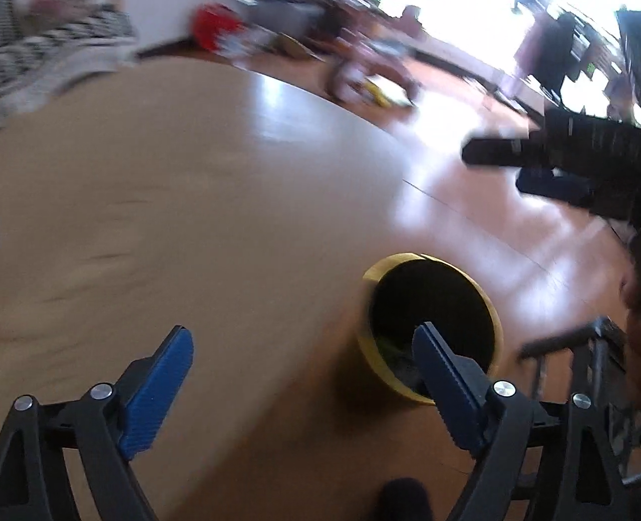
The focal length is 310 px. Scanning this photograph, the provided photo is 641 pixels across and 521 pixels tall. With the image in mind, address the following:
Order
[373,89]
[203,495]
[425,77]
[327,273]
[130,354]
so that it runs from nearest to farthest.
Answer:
1. [130,354]
2. [327,273]
3. [203,495]
4. [373,89]
5. [425,77]

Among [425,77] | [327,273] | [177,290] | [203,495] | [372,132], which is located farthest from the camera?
[425,77]

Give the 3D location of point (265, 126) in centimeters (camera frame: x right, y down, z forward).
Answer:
(-5.8, -14.3, 30.4)

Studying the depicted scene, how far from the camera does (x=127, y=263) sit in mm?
178

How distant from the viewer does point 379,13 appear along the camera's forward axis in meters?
0.984

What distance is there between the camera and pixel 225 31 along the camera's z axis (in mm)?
1601

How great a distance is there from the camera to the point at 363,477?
476mm

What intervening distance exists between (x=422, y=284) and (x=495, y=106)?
255.0 cm

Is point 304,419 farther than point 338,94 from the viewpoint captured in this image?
No

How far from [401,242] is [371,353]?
542 millimetres

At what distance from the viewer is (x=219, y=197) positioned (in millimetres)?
229

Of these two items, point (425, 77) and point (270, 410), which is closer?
point (270, 410)

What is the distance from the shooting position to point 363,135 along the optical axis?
1.086 feet

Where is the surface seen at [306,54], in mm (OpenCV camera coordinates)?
(-70, -1343, 1692)

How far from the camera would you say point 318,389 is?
57.3 cm

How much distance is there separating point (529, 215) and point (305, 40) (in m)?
1.951

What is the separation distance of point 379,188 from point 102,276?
24.0 cm

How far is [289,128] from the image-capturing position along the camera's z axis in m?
0.310

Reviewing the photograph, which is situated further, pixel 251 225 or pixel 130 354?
pixel 251 225

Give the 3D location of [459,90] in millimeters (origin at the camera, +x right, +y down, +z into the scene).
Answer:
(1204, -1408, 2120)

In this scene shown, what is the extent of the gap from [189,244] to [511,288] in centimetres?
96.1

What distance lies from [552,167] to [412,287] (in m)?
0.446

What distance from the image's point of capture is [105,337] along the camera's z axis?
14.5 cm
